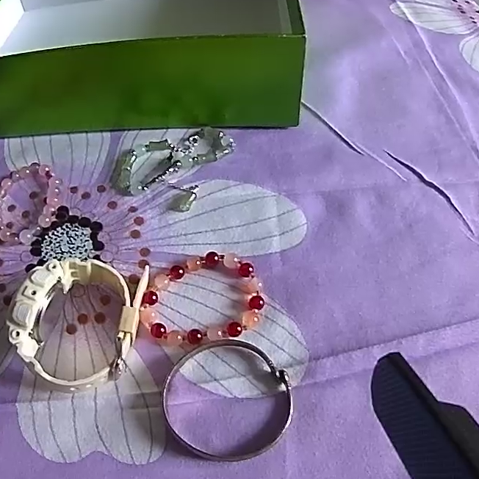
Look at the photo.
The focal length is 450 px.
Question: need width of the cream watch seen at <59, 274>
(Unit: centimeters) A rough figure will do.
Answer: I'd put it at 6 centimeters.

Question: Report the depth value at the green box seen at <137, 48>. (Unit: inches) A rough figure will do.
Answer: 10 inches from the camera.

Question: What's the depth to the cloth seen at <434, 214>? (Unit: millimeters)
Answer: The depth is 247 millimeters.

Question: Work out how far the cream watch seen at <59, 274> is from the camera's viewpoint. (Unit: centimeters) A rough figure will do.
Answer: About 22 centimeters.

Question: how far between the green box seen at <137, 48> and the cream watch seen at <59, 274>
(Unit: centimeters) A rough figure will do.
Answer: It comes to 14 centimeters.

